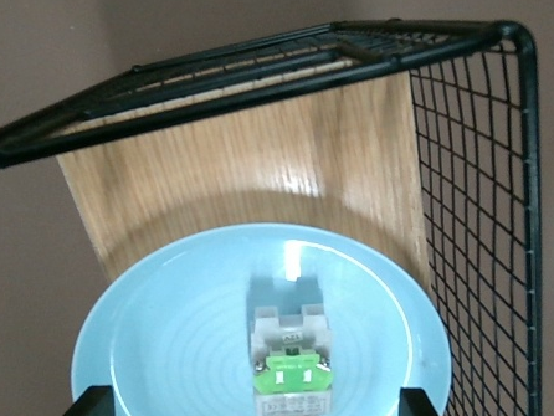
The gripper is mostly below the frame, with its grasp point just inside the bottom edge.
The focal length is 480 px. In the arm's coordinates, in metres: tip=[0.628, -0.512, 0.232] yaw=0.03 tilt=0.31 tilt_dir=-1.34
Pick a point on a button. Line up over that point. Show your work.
Button: pixel (290, 371)
Where the gripper would land: (255, 313)
Gap right in the image ≈ 0.014 m
Gap up in the image ≈ -0.021 m
Image right, in the arm's axes = (cos(yaw), sin(yaw)) = (cos(0.03), sin(0.03)) = (1.000, 0.030)
Image up, in the arm's axes = (-sin(yaw), cos(yaw)) = (-0.030, 1.000)
Move = gap right × image right + gap up × image up = 0.014 × (1.000, 0.030) + (-0.021) × (-0.030, 1.000) = (0.015, -0.021) m
Target = tip + move = (0.628, -0.512) + (0.015, -0.021) = (0.643, -0.533) m
Length of the move = √(0.015² + (-0.021)²) = 0.026 m
Lined up to begin with (within 0.02 m)? 0.026 ≥ 0.02, so no
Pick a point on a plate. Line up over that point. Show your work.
Plate: pixel (160, 364)
Where the gripper would land: (255, 313)
Gap right in the image ≈ -0.050 m
Gap up in the image ≈ -0.036 m
Image right, in the arm's axes = (cos(yaw), sin(yaw)) = (cos(0.03), sin(0.03)) = (1.000, 0.030)
Image up, in the arm's axes = (-sin(yaw), cos(yaw)) = (-0.030, 1.000)
Move = gap right × image right + gap up × image up = -0.050 × (1.000, 0.030) + (-0.036) × (-0.030, 1.000) = (-0.049, -0.037) m
Target = tip + move = (0.628, -0.512) + (-0.049, -0.037) = (0.579, -0.549) m
Length of the move = √((-0.049)² + (-0.037)²) = 0.061 m
Lined up to begin with (within 0.02 m)? 0.061 ≥ 0.02, so no
